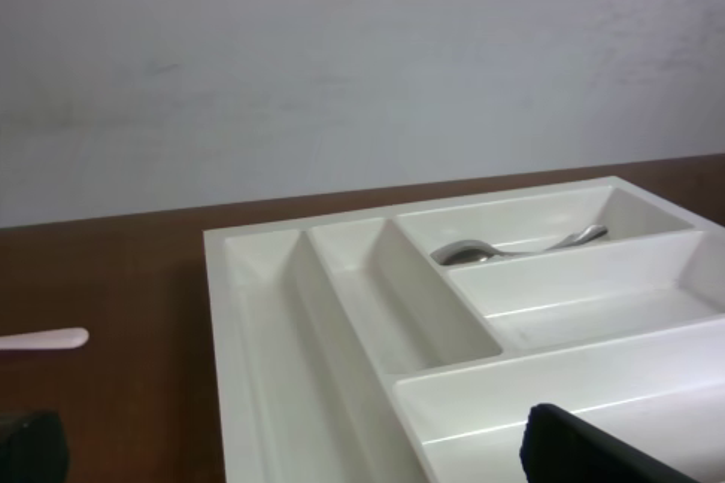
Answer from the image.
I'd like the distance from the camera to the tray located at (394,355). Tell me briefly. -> 361 mm from the camera.
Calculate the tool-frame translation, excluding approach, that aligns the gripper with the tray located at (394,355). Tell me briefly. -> Shift 71 mm to the right and 149 mm down.
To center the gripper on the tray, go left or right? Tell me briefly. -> I'd say right.
